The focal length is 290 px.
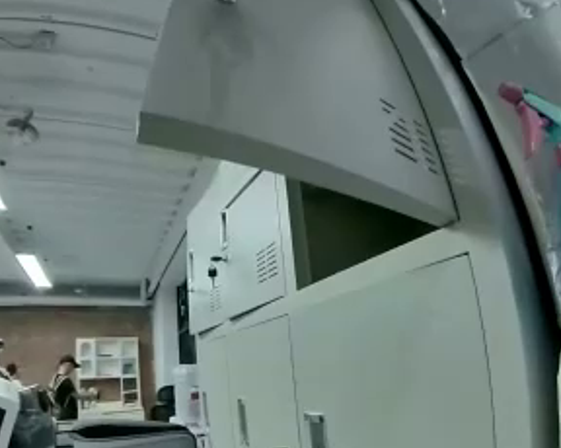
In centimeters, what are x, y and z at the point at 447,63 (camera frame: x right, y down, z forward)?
(20.5, -21.7, 34.5)

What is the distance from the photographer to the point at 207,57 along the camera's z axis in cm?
15.8

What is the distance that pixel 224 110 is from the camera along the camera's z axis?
0.481 feet

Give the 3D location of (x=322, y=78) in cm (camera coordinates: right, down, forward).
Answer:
(2.8, -10.4, 20.9)

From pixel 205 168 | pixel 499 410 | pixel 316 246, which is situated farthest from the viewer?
pixel 205 168

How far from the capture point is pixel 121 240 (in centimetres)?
341.7

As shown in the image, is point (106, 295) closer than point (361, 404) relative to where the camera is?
No

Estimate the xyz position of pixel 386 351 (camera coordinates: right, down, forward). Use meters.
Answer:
(0.110, 0.128, 0.271)

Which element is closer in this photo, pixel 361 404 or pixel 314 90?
pixel 314 90

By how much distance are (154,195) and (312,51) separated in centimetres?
283.9

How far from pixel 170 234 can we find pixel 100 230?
2.648 feet

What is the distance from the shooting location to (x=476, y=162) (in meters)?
0.24

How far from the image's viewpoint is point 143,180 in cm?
254.6

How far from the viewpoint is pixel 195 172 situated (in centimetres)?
258.3

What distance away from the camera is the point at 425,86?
0.30 meters

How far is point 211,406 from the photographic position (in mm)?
704

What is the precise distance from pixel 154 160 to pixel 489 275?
2.52 m

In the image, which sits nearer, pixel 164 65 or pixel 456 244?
pixel 164 65

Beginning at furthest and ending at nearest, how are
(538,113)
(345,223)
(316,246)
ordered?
(345,223)
(316,246)
(538,113)

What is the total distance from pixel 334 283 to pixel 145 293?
5019 mm

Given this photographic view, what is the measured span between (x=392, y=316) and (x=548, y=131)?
22.1 cm

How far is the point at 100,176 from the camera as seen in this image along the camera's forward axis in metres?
2.38

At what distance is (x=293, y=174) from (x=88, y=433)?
0.24m
